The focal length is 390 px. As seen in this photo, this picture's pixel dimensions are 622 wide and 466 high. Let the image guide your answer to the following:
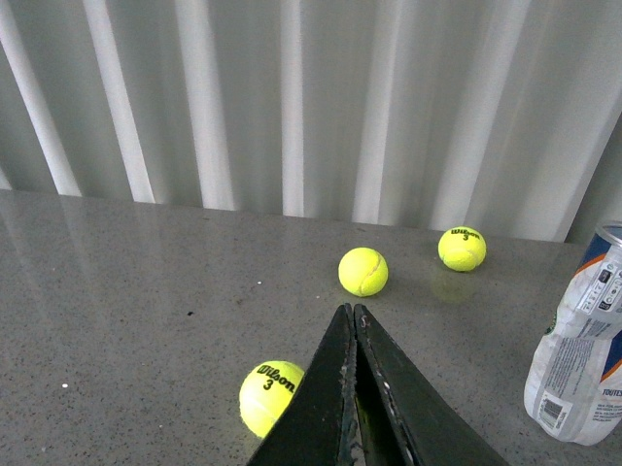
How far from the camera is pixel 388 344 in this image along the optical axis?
0.08 meters

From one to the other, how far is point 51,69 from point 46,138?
131 mm

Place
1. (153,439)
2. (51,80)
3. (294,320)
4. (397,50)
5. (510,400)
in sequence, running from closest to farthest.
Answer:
(153,439)
(510,400)
(294,320)
(397,50)
(51,80)

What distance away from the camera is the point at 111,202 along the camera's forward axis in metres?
0.76

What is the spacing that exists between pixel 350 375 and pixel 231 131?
633 mm

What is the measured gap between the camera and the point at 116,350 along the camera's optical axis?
436mm

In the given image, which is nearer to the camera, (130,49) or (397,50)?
(397,50)

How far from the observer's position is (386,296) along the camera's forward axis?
0.54 metres

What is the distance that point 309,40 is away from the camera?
0.56 meters

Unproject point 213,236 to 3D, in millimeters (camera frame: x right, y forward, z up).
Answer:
(-166, 663, 4)

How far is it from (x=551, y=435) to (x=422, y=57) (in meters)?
0.50

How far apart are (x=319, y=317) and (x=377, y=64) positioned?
0.38m

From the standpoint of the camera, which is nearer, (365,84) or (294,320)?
(294,320)

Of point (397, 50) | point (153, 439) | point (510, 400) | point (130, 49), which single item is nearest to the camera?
point (153, 439)

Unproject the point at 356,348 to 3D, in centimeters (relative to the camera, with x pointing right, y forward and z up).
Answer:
(0.9, 8.1, -2.3)

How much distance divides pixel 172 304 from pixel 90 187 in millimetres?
431

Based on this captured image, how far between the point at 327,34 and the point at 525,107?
32.1 cm

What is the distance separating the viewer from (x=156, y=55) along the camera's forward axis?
2.042 feet

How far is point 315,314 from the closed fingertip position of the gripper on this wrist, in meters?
0.41

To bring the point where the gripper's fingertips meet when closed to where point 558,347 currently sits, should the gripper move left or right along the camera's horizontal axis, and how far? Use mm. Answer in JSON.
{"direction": "right", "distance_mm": 195}

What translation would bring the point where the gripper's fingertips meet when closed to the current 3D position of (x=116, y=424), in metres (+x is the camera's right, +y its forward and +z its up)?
(-0.191, 0.258, -0.153)

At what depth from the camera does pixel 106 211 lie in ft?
2.38

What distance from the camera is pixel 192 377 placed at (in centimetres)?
41.0

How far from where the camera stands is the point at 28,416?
0.36 meters

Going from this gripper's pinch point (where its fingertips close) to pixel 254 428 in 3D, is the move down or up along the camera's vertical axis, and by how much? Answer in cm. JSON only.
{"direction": "down", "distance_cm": 14.2}

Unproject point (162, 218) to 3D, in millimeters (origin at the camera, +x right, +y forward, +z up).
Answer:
(-270, 708, 37)

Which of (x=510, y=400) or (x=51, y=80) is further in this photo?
(x=51, y=80)
